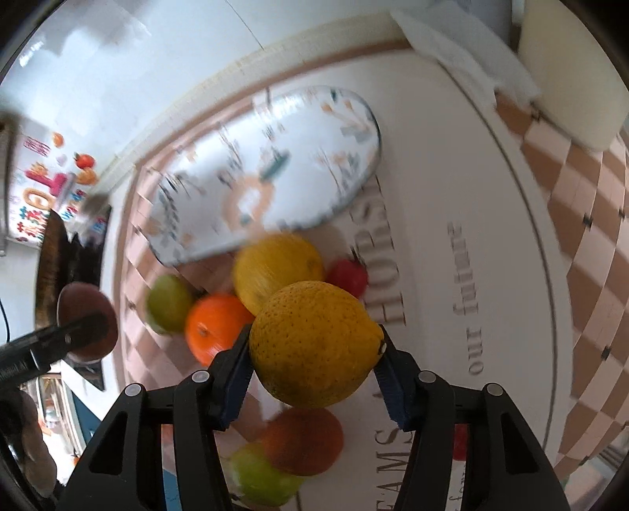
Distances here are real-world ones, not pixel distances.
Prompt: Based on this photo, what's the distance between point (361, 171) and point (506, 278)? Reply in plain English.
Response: The distance of point (361, 171) from point (506, 278) is about 13.4 centimetres.

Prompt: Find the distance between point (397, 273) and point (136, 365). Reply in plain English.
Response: distance from point (397, 273) to point (136, 365) is roughly 35.7 centimetres

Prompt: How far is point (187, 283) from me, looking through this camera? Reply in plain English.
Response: The camera is separated from point (187, 283) by 24.2 centimetres.

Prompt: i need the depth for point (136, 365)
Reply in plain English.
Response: From the lens, point (136, 365) is about 26.1 centimetres away.

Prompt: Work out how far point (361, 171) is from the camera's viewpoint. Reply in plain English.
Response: As far as I can tell, point (361, 171) is 16.6 centimetres from the camera.

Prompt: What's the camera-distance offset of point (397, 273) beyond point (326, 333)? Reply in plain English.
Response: From the viewpoint, point (397, 273) is farther than point (326, 333) by approximately 7.9 centimetres.

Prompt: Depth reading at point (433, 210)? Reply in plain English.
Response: Point (433, 210) has a depth from the camera of 16.5 centimetres.

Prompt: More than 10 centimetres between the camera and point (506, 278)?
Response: Yep

